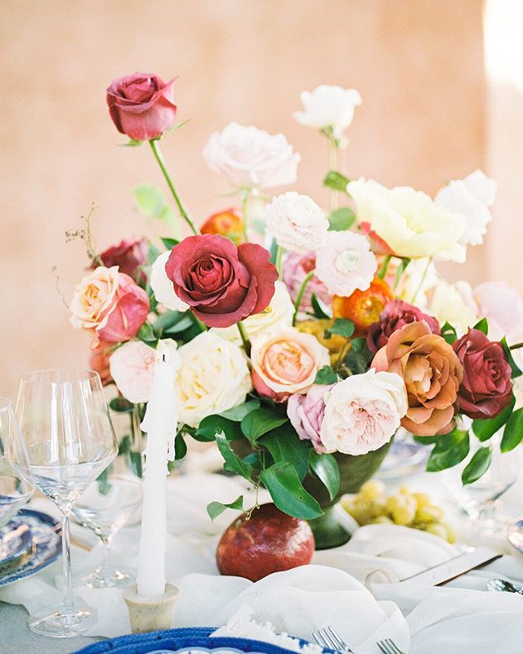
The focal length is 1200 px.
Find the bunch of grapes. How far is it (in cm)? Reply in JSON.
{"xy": [396, 509], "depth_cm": 125.3}
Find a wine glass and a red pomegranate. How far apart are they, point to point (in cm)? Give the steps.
Wine glass: pixel (62, 465), depth ≈ 101.1 cm
Red pomegranate: pixel (264, 544), depth ≈ 108.8 cm
Difference across the image ≈ 18.8 cm
Depth difference = 108.8 − 101.1 = 7.7 cm
Total distance = √(difference across the image² + depth difference²) = √(18.8² + 7.7²) = 20.3 cm
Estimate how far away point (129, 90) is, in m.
1.098
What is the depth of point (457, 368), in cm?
106.6
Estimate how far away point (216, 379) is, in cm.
106.2
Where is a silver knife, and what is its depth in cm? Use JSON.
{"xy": [453, 567], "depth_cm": 111.3}
